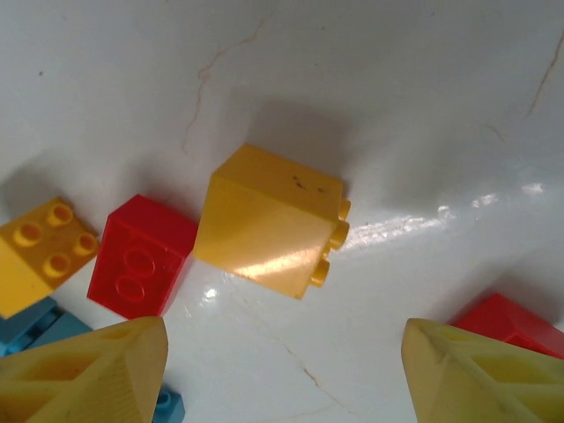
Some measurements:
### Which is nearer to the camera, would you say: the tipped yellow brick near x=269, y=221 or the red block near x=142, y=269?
the tipped yellow brick

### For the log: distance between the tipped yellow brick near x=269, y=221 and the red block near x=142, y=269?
~6.3 cm

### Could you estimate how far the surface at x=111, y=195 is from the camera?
~14.8 cm

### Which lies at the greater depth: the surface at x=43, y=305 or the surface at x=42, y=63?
the surface at x=43, y=305

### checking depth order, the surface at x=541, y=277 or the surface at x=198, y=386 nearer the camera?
the surface at x=541, y=277

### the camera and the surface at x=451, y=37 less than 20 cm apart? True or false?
true

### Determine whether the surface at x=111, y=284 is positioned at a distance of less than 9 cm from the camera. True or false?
false

